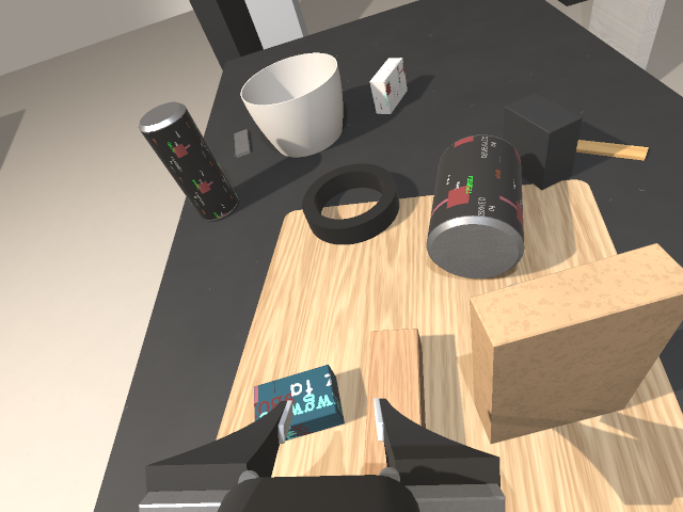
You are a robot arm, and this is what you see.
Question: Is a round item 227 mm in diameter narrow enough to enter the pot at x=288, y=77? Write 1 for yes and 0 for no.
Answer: 0

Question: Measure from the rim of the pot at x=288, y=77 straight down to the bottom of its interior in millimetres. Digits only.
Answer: 83

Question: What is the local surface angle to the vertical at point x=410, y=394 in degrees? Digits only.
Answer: 90

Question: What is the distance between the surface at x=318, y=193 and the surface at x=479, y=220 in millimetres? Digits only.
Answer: 205

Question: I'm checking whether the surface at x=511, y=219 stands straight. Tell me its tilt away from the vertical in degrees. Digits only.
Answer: 42

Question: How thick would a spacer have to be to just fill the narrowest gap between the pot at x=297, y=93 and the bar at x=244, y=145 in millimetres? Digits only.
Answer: 39

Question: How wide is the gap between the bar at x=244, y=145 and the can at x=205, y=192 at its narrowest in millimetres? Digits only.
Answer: 82

